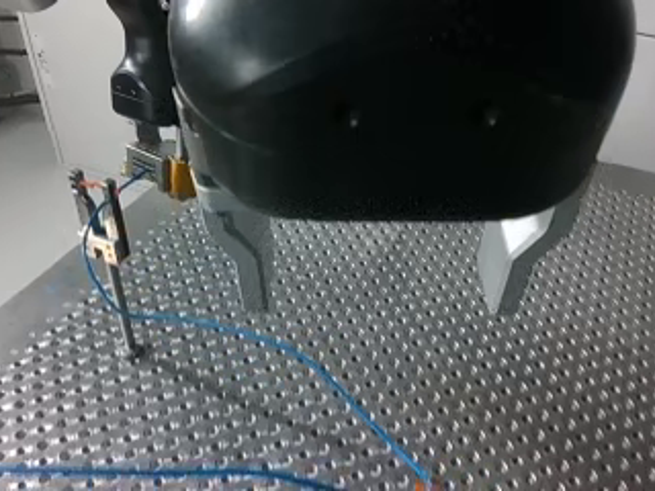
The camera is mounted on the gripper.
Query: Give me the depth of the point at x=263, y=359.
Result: roughly 51.5 centimetres
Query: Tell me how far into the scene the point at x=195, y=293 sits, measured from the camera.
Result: roughly 57.1 centimetres
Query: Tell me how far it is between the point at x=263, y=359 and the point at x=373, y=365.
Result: roughly 9.2 centimetres
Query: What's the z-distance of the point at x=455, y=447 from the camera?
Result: roughly 45.3 centimetres
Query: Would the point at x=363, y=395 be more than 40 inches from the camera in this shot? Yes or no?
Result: no
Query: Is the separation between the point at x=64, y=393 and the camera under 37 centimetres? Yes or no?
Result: no
